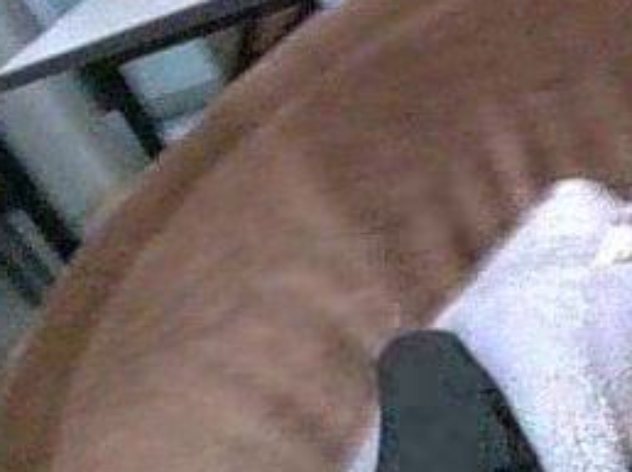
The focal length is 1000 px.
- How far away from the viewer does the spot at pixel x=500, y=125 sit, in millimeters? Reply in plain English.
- Looking through the camera, the spot at pixel x=500, y=125 is about 534 millimeters away.
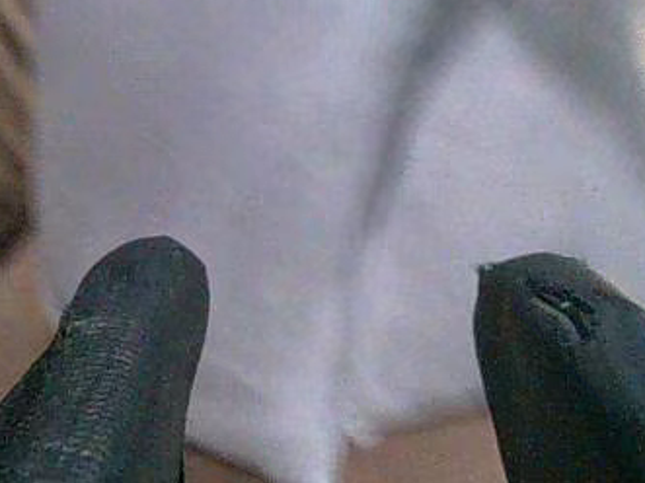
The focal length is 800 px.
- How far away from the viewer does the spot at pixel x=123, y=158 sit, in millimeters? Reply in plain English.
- Looking through the camera, the spot at pixel x=123, y=158 is about 406 millimeters away.
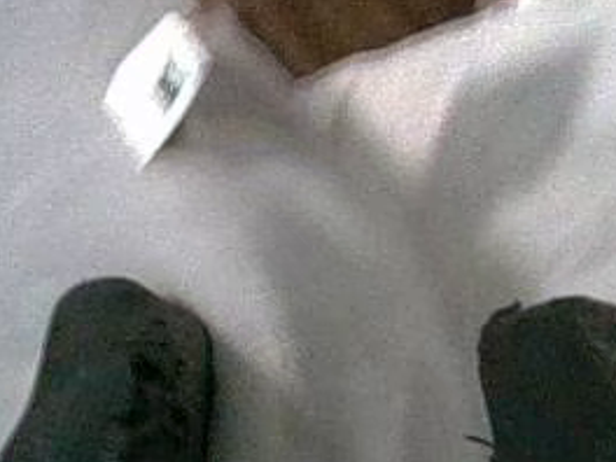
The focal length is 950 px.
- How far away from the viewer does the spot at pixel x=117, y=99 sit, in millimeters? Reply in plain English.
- Looking through the camera, the spot at pixel x=117, y=99 is about 154 millimeters away.
